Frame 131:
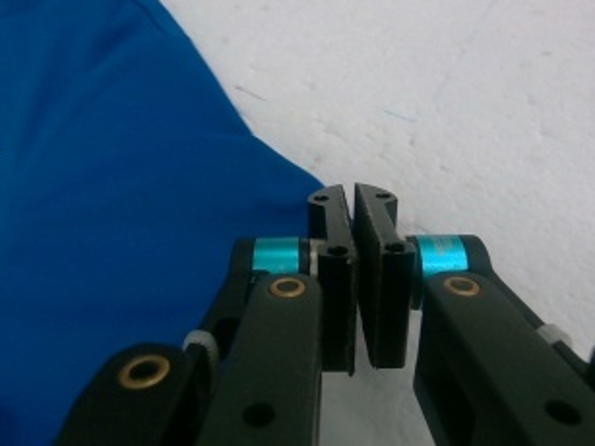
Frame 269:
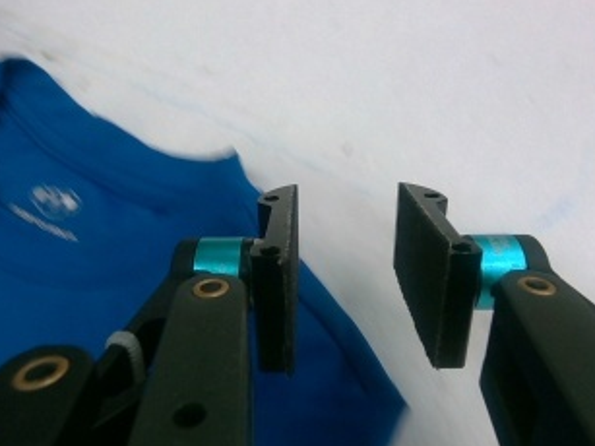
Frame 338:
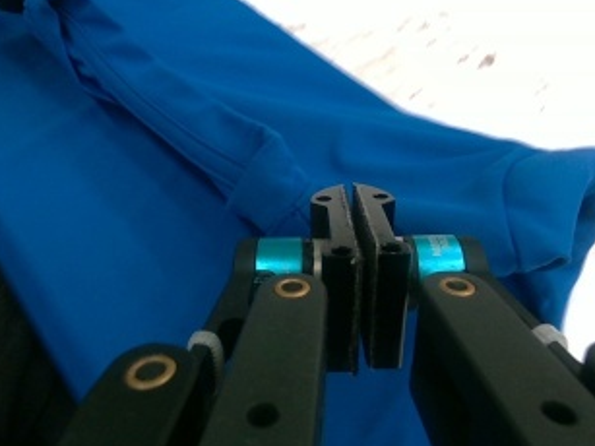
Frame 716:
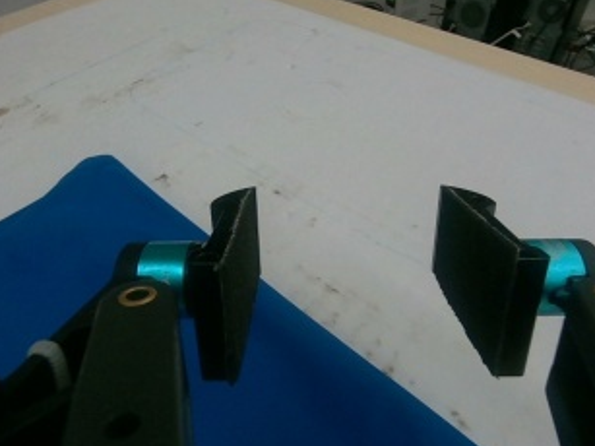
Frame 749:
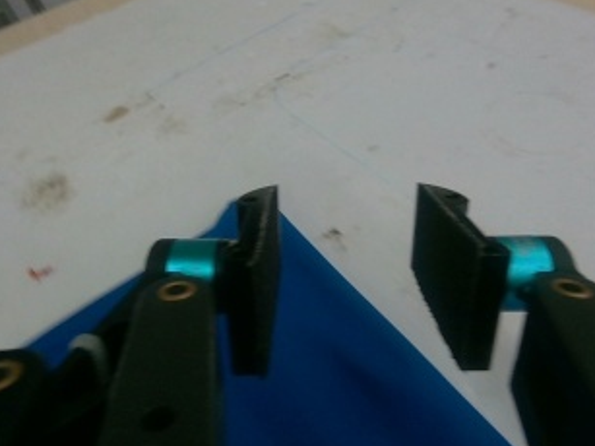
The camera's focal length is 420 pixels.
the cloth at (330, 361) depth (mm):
151
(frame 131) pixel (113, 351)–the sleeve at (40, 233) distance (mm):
46
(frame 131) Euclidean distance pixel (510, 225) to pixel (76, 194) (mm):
128
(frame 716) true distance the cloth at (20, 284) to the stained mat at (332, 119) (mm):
215
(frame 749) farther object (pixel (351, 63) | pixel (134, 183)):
pixel (351, 63)
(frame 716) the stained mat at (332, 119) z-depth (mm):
302
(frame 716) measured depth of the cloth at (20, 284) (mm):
215
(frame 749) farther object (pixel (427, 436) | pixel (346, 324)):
pixel (346, 324)
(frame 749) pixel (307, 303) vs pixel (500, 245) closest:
pixel (500, 245)
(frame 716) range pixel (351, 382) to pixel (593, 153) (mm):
220
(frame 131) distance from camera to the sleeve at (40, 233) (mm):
129
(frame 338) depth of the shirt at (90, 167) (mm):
213
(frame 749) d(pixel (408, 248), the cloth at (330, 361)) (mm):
60
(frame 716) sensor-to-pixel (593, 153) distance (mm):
264
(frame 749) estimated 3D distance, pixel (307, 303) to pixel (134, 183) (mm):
120
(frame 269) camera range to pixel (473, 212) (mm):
138
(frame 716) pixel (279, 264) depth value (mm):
219
